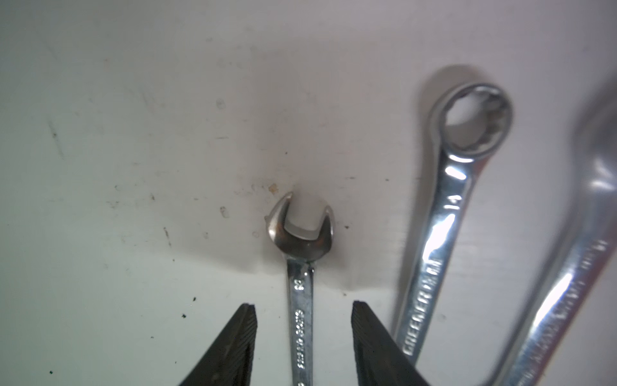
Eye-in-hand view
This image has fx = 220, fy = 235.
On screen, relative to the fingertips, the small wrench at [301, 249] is higher.
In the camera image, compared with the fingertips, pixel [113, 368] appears lower.
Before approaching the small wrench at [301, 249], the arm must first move 0.2 cm to the left and 2.4 cm up.
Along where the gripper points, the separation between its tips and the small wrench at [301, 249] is 1.1 cm.
